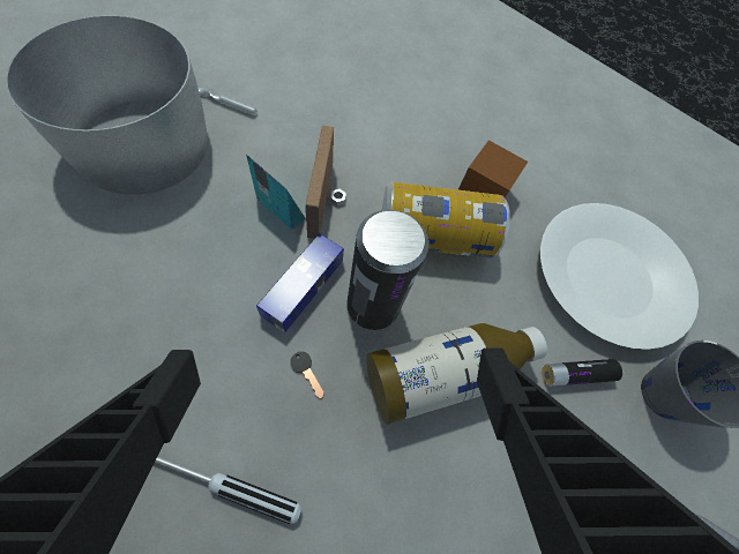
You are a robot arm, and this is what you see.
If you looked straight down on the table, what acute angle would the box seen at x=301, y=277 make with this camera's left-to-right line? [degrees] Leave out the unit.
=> 57
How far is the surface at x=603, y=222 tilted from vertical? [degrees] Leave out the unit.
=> 65
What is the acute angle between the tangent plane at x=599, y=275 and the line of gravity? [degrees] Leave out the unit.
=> 90
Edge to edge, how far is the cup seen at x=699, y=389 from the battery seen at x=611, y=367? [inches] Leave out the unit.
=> 1
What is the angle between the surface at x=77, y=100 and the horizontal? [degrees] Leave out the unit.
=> 83
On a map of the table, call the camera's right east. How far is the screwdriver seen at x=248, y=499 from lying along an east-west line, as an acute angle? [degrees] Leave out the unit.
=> 19
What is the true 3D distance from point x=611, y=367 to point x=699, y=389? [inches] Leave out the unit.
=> 4
